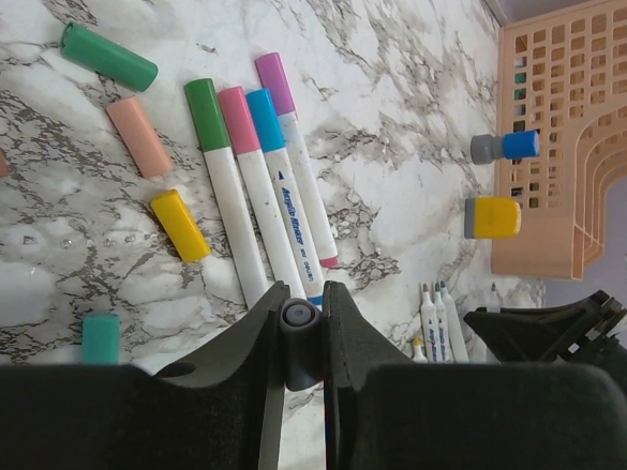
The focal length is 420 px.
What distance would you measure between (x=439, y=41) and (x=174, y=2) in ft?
0.95

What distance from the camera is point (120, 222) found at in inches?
6.48

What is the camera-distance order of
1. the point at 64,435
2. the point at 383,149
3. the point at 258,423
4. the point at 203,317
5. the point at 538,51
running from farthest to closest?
the point at 538,51
the point at 383,149
the point at 203,317
the point at 258,423
the point at 64,435

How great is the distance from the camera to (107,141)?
0.16 metres

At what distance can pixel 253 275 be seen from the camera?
20.5cm

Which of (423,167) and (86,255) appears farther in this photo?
(423,167)

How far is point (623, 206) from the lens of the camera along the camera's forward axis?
706 millimetres

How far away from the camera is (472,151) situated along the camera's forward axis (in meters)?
0.45

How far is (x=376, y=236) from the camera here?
30.7 centimetres

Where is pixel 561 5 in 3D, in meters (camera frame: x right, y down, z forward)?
(0.328, -0.304, 0.542)

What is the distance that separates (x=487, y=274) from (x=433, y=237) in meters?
0.16

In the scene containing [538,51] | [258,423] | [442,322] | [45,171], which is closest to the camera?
[258,423]

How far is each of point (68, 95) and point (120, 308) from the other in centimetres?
8.0

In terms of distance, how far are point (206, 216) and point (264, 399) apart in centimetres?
12.7

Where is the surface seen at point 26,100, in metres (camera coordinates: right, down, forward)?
(-0.095, -0.045, 0.141)

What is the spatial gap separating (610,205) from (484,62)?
42.1cm

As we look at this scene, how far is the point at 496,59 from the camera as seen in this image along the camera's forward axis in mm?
526

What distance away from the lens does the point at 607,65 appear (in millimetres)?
454

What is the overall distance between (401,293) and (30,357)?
0.25 m

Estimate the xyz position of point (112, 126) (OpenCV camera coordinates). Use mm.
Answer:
(-77, -41, 162)

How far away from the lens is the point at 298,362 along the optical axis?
11.9cm

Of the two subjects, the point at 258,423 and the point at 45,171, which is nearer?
the point at 258,423

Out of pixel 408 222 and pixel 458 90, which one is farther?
pixel 458 90
